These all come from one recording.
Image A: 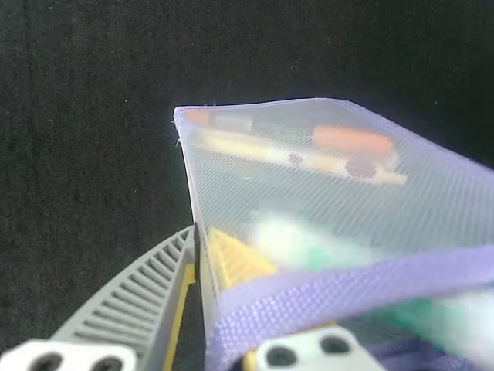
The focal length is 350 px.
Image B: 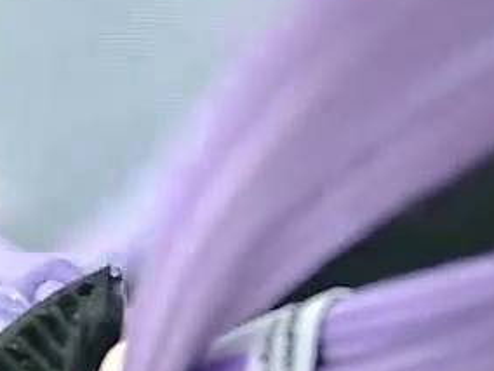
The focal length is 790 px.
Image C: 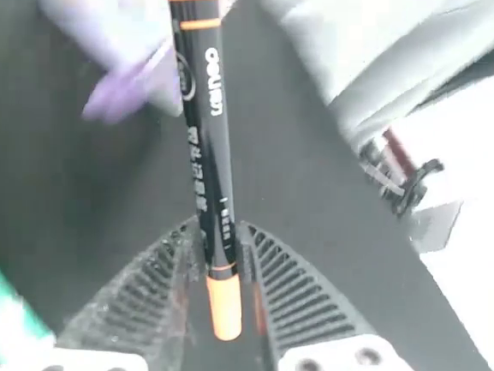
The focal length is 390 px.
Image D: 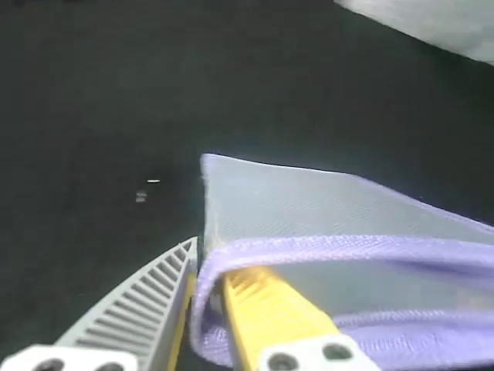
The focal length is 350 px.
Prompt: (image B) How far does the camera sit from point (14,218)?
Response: approximately 25.0 centimetres

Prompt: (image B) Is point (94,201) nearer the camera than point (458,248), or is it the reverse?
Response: point (94,201)

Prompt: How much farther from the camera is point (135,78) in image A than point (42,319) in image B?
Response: 14.6 centimetres

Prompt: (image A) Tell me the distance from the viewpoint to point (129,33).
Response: approximately 25.7 centimetres

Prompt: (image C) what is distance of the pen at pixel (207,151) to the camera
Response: approximately 11.6 centimetres

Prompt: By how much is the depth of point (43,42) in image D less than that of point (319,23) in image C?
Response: 12.0 centimetres

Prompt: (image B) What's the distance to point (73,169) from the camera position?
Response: approximately 26.3 centimetres

